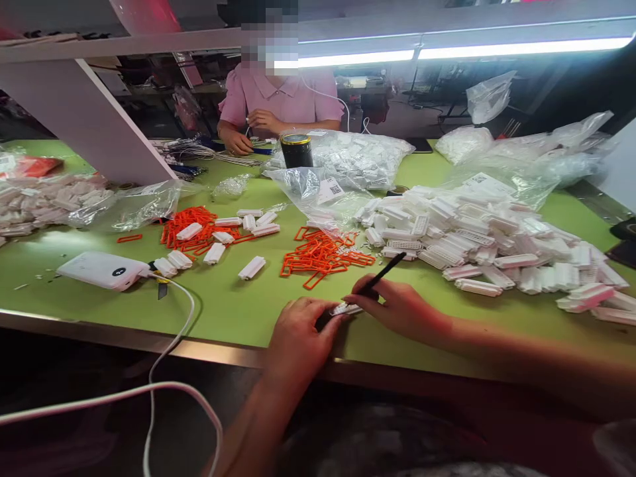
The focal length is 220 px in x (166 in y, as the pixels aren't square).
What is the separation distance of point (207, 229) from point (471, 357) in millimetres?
508

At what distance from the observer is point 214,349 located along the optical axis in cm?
29.8

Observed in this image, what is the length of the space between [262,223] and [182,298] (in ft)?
0.746

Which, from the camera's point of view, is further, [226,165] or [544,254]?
[226,165]

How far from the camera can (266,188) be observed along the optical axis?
58.7 cm

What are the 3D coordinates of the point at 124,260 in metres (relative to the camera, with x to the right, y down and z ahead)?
(-0.351, 0.053, 0.392)

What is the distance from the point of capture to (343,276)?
36.4 cm

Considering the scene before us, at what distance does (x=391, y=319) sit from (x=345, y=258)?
0.527ft

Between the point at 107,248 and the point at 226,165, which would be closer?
the point at 107,248

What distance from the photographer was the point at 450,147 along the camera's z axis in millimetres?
654

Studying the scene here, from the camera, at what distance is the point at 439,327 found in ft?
0.782

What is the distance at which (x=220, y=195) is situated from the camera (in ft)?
1.855

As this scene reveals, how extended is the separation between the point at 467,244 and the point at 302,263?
0.277 m

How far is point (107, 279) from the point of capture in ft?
1.173

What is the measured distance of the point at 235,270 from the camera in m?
0.389

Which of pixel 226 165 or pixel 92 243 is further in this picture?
pixel 226 165

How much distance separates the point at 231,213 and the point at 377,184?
0.368 meters

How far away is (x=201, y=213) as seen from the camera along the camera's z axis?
0.512m

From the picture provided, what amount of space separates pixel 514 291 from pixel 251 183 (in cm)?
62.5

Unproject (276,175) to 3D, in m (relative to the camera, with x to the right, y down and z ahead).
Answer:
(-0.077, -0.154, 0.400)

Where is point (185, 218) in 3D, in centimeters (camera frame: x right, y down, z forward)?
(-29.9, -6.0, 48.6)

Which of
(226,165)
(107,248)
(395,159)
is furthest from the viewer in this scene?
(226,165)

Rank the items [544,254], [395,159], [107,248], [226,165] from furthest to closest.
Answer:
[226,165] → [395,159] → [107,248] → [544,254]
